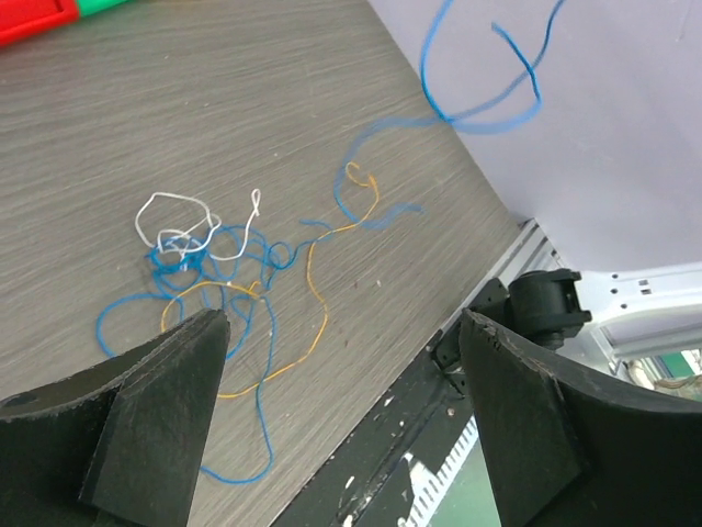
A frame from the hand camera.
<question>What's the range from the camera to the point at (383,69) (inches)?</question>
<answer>27.0 inches</answer>
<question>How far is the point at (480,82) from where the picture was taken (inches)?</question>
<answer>28.6 inches</answer>
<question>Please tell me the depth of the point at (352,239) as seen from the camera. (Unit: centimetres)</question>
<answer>52.2 centimetres</answer>
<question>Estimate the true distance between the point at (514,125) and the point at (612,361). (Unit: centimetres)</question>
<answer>46.0 centimetres</answer>
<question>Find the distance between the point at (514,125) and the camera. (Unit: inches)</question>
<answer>28.7 inches</answer>
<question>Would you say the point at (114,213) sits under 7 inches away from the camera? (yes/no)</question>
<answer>no</answer>
